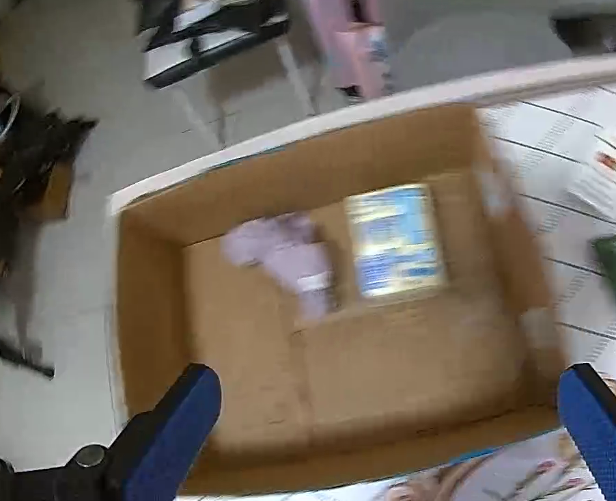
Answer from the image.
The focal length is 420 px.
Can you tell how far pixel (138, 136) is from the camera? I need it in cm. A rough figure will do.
approx. 157 cm
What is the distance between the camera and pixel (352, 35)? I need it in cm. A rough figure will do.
approx. 92 cm
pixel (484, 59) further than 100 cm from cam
no
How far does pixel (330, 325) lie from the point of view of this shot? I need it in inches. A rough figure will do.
approx. 15 in
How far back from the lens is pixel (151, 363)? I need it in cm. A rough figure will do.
approx. 36 cm
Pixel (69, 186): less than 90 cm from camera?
no
